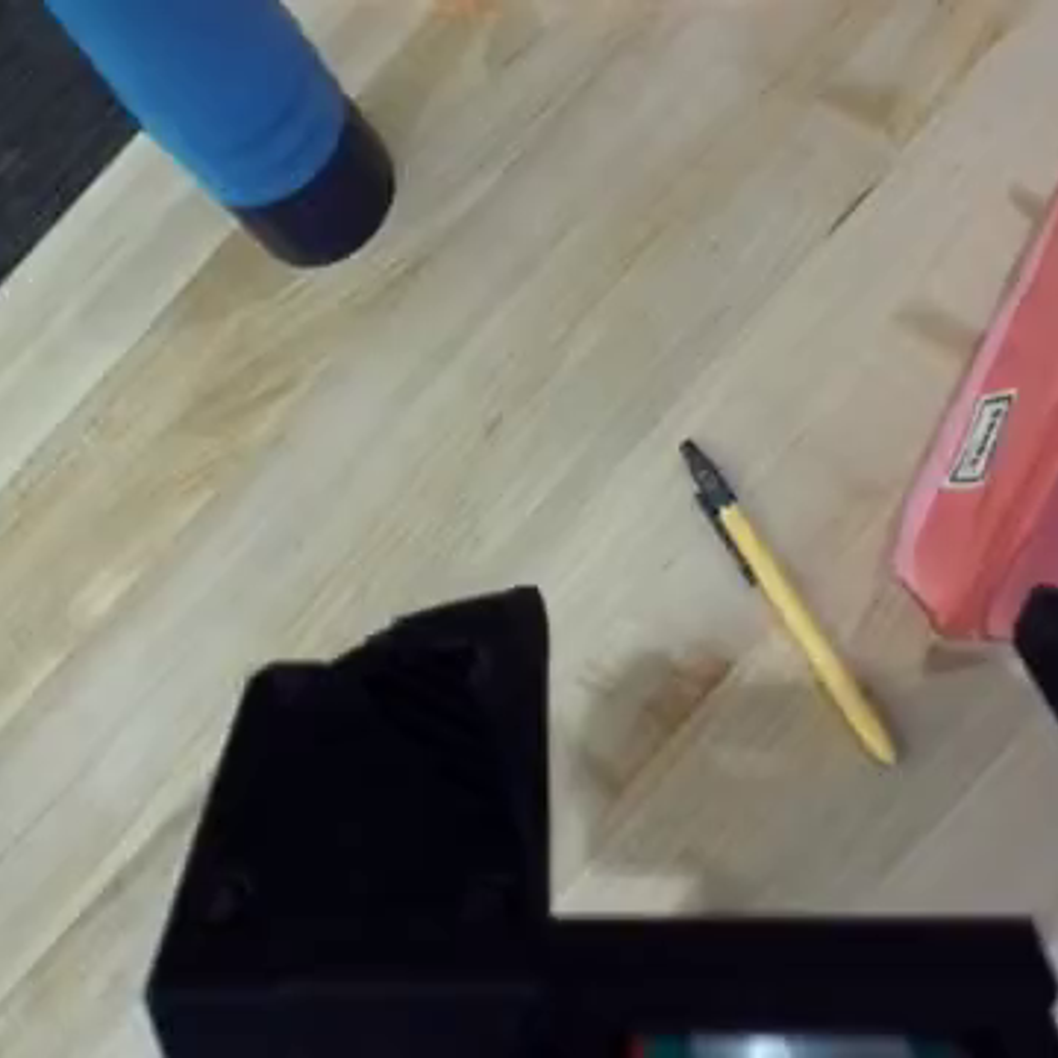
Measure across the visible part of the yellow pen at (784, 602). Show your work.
Physical span ≈ 14.6 cm
Edges: (682, 446), (889, 763)
Span in pixels = √((889 - 682)² + (763 - 446)²) = 379 px
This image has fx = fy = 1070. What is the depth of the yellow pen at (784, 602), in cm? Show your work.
Distance from the camera = focal length × physical span / span in pixels = 1070 × 14.6 / 379 = 41.2 cm
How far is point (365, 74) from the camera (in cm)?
52.3
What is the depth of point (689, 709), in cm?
41.8
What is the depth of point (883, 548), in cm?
41.4
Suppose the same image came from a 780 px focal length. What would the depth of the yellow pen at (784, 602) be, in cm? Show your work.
Distance from the camera = focal length × physical span / span in pixels = 780 × 14.6 / 379 = 30.0 cm
